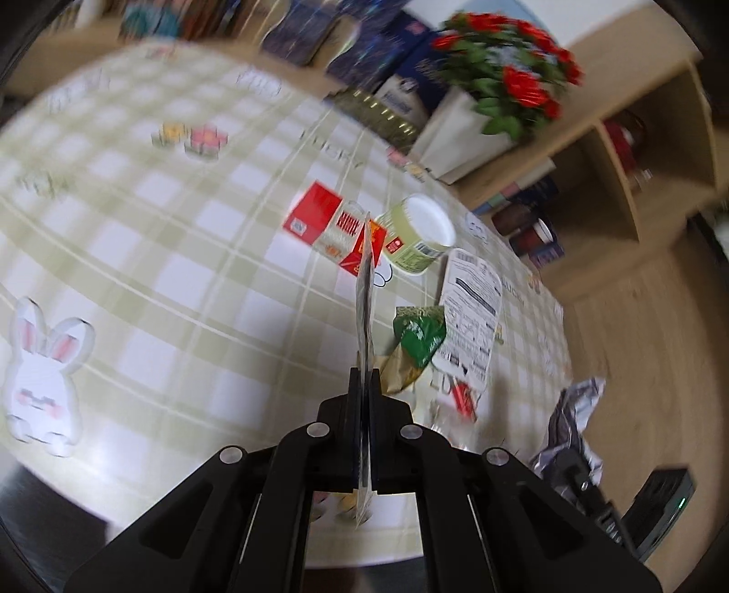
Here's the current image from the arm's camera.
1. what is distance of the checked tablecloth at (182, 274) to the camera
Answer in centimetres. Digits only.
16.8
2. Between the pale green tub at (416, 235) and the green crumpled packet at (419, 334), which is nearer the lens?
green crumpled packet
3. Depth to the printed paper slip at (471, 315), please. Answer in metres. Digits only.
0.323
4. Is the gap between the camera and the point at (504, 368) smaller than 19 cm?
no
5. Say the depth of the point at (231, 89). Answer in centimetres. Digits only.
26.8
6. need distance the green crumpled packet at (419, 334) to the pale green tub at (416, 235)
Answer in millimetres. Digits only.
102
